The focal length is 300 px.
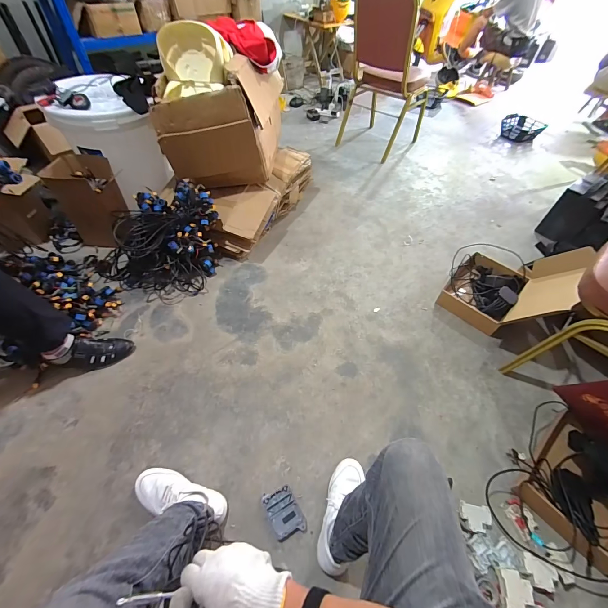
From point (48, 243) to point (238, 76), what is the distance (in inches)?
46.33

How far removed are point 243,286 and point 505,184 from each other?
1709 mm

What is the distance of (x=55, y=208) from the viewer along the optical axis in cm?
160.2

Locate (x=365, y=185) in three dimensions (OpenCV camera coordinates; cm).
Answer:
(37.6, -72.4, 185.2)

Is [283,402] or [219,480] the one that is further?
[283,402]

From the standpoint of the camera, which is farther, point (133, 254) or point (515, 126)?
point (515, 126)

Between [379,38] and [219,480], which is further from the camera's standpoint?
[379,38]

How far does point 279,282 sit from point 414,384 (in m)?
0.682

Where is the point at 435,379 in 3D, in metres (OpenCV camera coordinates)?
(0.480, 0.275, 1.097)

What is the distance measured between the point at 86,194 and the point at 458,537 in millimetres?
1702

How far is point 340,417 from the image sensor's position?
39.03 inches

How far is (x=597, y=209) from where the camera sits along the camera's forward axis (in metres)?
1.310

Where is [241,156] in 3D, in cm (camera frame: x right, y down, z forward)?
(-25.9, -61.2, 125.4)

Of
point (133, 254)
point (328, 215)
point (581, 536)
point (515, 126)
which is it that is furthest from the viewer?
point (515, 126)

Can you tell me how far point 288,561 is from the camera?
757 millimetres

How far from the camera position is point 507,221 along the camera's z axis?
64.23 inches

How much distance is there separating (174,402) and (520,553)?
1063 mm

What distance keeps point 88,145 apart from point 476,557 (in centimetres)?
196.0

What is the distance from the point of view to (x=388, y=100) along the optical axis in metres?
2.422

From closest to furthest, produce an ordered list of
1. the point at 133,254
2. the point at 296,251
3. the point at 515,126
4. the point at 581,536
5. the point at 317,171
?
the point at 581,536 < the point at 133,254 < the point at 296,251 < the point at 317,171 < the point at 515,126

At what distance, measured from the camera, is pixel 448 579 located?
395 mm

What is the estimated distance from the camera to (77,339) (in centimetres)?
103.0

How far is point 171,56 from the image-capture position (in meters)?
1.126
